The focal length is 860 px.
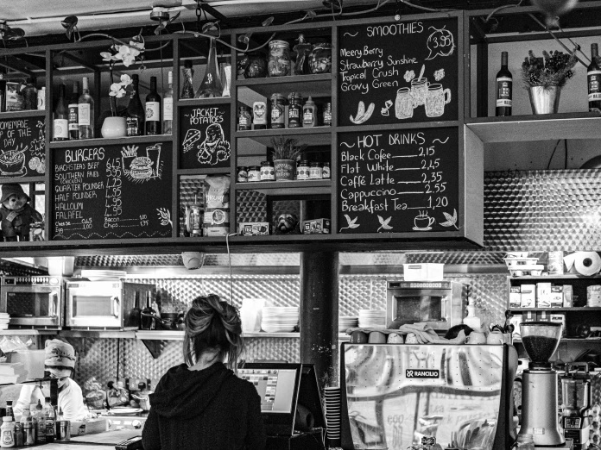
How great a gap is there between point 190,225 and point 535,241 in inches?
145

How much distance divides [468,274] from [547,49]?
253 centimetres

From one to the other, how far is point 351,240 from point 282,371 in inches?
31.3

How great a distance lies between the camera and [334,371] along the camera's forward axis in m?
5.15

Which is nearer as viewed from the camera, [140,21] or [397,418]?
[397,418]

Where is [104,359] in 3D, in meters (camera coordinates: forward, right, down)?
(8.58, -1.96, 1.35)

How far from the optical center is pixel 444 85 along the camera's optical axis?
4.50m

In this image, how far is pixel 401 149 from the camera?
4.58 m

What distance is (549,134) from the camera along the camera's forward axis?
4.70 metres

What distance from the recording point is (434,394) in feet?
13.5

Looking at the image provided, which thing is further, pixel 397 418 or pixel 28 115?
pixel 28 115

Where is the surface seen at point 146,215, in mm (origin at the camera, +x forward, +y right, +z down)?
(5121, -921, -59)

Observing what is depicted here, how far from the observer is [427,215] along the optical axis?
4.47 m

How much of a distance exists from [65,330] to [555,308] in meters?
4.62

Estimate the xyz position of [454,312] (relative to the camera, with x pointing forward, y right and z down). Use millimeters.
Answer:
(7646, 1377, 783)

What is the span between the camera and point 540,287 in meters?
7.68

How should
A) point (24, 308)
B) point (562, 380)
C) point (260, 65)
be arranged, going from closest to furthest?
point (260, 65) → point (562, 380) → point (24, 308)

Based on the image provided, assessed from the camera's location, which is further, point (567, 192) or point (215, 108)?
point (567, 192)

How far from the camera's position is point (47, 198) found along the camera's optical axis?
5.33 meters

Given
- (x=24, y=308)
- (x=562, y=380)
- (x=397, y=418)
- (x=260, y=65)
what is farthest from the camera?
(x=24, y=308)

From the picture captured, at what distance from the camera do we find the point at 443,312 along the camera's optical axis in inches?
297

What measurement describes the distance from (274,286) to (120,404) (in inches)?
71.1

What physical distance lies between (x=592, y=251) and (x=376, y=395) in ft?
12.8
